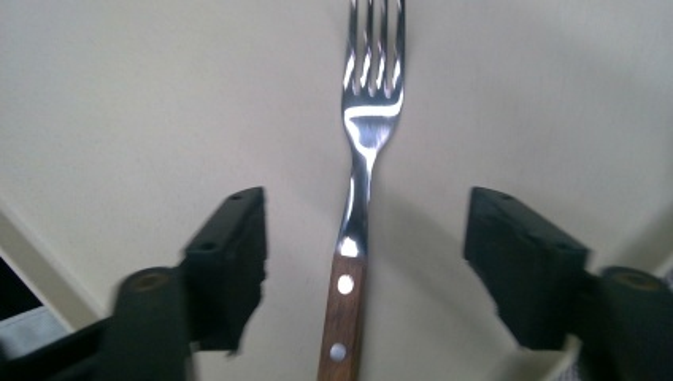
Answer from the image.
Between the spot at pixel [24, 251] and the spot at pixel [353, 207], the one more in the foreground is the spot at pixel [353, 207].
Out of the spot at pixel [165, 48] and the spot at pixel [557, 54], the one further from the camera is the spot at pixel [165, 48].
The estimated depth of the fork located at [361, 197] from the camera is 0.142 m.
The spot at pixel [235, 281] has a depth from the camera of 0.073 m.
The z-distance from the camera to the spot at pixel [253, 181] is 0.153 m.
